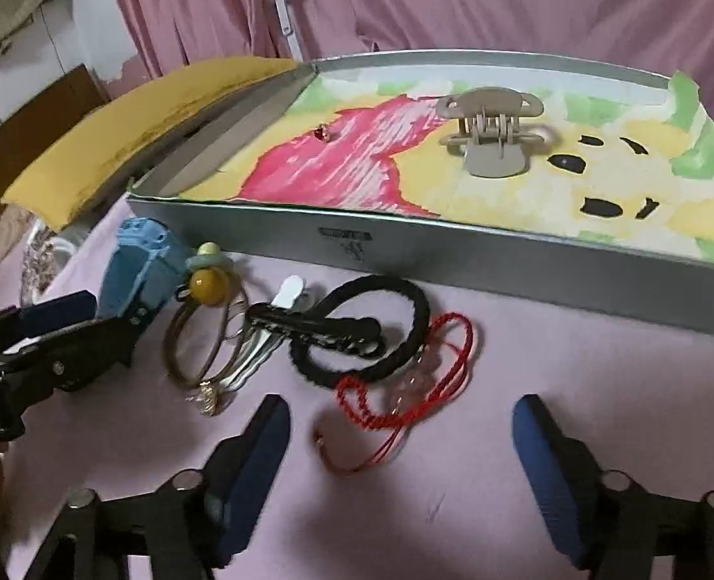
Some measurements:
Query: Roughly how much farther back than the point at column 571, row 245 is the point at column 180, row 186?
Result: The point at column 180, row 186 sits 14.2 centimetres further back.
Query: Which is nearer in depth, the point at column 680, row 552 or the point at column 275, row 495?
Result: The point at column 680, row 552 is closest.
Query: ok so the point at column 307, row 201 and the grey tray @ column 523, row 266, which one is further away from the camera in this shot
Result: It's the point at column 307, row 201.
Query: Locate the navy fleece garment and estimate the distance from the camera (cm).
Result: This image doesn't seem to have a navy fleece garment in it.
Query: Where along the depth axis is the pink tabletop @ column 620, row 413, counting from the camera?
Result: It's roughly 10.6 centimetres from the lens.
